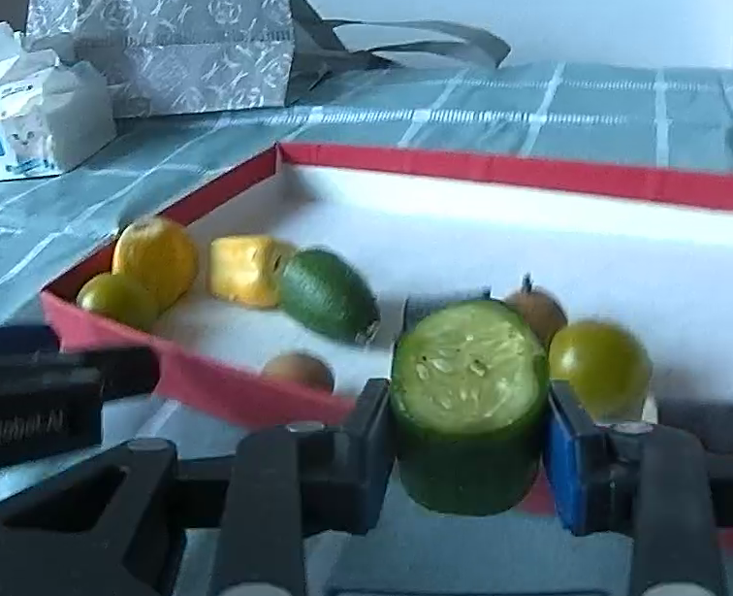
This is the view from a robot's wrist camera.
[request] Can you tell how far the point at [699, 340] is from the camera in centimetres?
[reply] The camera is 26 centimeters from the point at [699, 340].
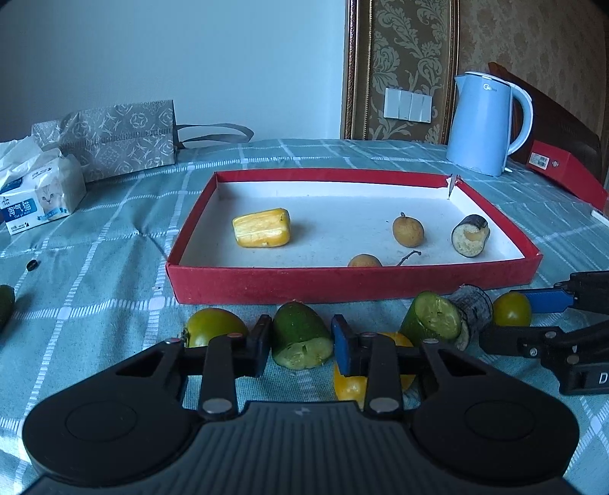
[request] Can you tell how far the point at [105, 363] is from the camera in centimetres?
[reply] The camera is 14 centimeters from the point at [105, 363].
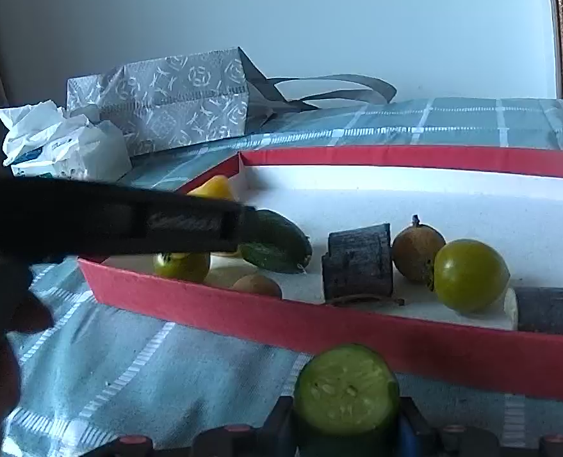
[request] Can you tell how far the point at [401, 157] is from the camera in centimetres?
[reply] The camera is 34 centimeters from the point at [401, 157].
